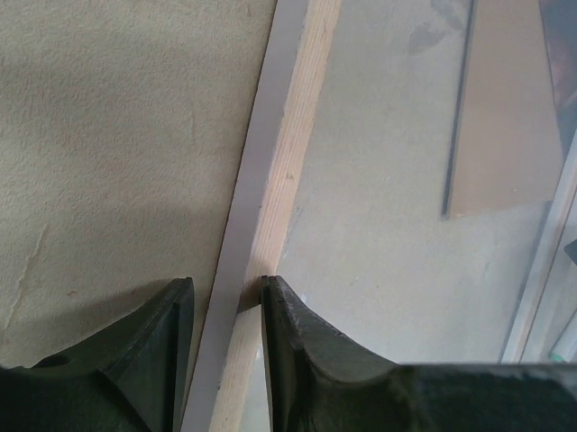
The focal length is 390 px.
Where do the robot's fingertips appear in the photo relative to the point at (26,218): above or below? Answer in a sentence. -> In the photo, the robot's fingertips are below the point at (26,218).
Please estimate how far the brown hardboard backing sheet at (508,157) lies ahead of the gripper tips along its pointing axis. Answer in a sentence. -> The brown hardboard backing sheet at (508,157) lies ahead of the gripper tips, along the gripper axis, by 139 millimeters.
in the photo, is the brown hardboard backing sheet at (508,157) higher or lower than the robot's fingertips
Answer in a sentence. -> In the photo, the brown hardboard backing sheet at (508,157) appears higher than the robot's fingertips.
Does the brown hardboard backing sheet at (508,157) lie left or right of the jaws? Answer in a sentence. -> To grasp the brown hardboard backing sheet at (508,157), the jaws have to slide right.
